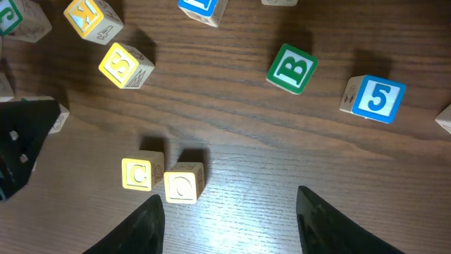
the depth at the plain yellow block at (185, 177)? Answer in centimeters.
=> roughly 20.4 cm
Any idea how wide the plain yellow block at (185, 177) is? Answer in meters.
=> roughly 0.038 m
